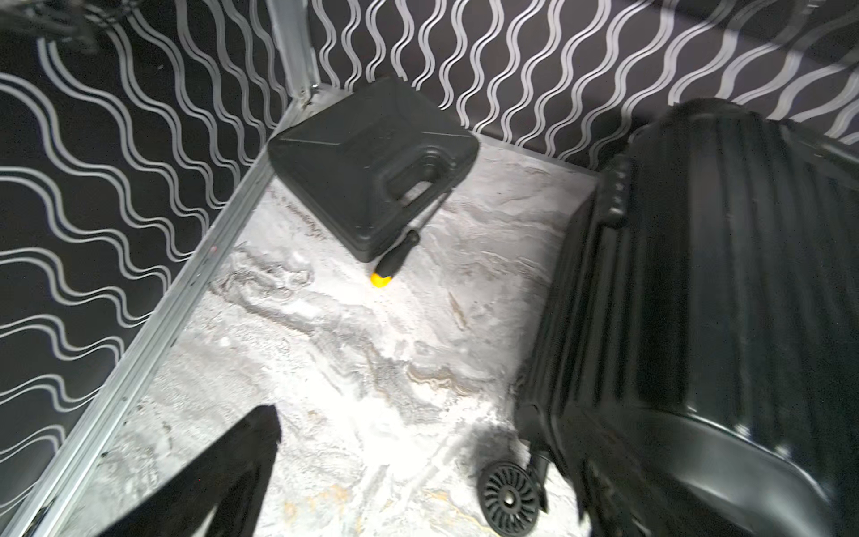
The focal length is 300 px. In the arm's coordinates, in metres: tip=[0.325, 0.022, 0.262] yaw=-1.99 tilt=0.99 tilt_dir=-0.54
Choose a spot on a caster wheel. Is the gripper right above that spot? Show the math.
Caster wheel: pixel (505, 487)
Where the gripper would land: (383, 436)
Offset right in the image ≈ 0.117 m
Offset up in the image ≈ -0.041 m
Image right, in the arm's axes = (cos(yaw), sin(yaw)) = (cos(-1.99), sin(-1.99)) = (-0.407, -0.913)
Image up, in the arm's axes = (-sin(yaw), cos(yaw)) = (0.913, -0.407)
Move = offset right × image right + offset up × image up = 0.117 × (-0.407, -0.913) + (-0.041) × (0.913, -0.407) = (-0.085, -0.090) m
Target = tip + move = (0.325, 0.022) + (-0.085, -0.090) = (0.240, -0.068) m
Distance to move = √((-0.085)² + (-0.090)²) = 0.124 m
Lined up (within 0.02 m)? 0.124 ≥ 0.02, so no
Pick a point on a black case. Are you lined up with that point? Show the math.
Black case: pixel (383, 142)
Where the gripper would land: (383, 436)
Offset right in the image ≈ -0.024 m
Offset up in the image ≈ 0.318 m
Image right, in the arm's axes = (cos(yaw), sin(yaw)) = (cos(-1.99), sin(-1.99)) = (-0.407, -0.913)
Image up, in the arm's axes = (-sin(yaw), cos(yaw)) = (0.913, -0.407)
Move = offset right × image right + offset up × image up = -0.024 × (-0.407, -0.913) + 0.318 × (0.913, -0.407) = (0.300, -0.108) m
Target = tip + move = (0.325, 0.022) + (0.300, -0.108) = (0.625, -0.086) m
Distance to move = √(0.300² + (-0.108)²) = 0.319 m
Lined up (within 0.02 m)? 0.319 ≥ 0.02, so no
